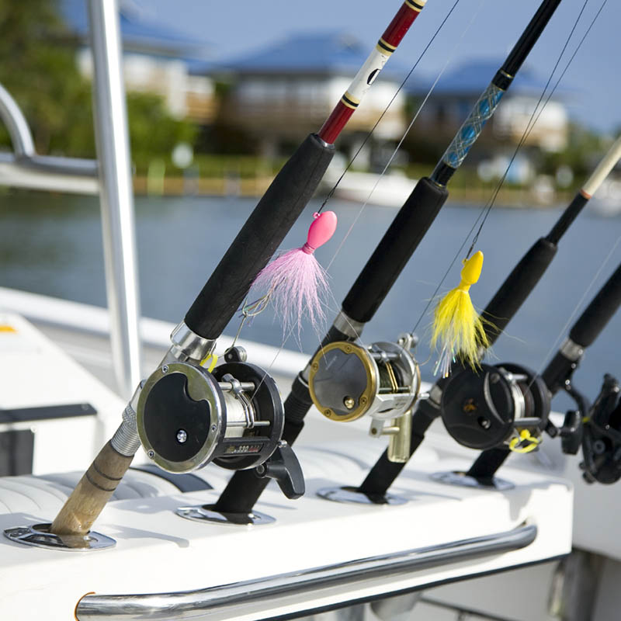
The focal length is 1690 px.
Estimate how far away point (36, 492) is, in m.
2.062
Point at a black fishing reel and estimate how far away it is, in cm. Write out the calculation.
Pixel: (216, 420)
Opposite edges: (140, 395), (291, 449)
Span in the image = sqrt((291 - 140)^2 + (449 - 395)^2) = 160 px
Actual span: about 15.7 cm
Distance = focal length * actual span / span in the image = 1690 * 15.7 / 160 = 165.8 cm
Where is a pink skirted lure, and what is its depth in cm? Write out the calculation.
Pixel: (299, 278)
Opposite edges: (283, 332), (325, 211)
Span in the image = sqrt((325 - 283)^2 + (332 - 211)^2) = 128 px
Actual span: about 12.9 cm
Distance = focal length * actual span / span in the image = 1690 * 12.9 / 128 = 170.3 cm
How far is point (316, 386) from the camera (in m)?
1.849
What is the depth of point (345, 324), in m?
1.869
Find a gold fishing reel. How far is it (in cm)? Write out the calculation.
Pixel: (369, 386)
Opposite edges: (314, 356), (411, 409)
Span in the image = sqrt((411 - 314)^2 + (409 - 356)^2) = 111 px
Actual span: about 12.0 cm
Distance = focal length * actual span / span in the image = 1690 * 12.0 / 111 = 182.7 cm
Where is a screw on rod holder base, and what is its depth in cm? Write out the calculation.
Pixel: (58, 540)
Opposite edges: (4, 532), (115, 545)
Span in the image = sqrt((115 - 4)^2 + (545 - 532)^2) = 112 px
Actual span: about 11.4 cm
Distance = focal length * actual span / span in the image = 1690 * 11.4 / 112 = 172.0 cm
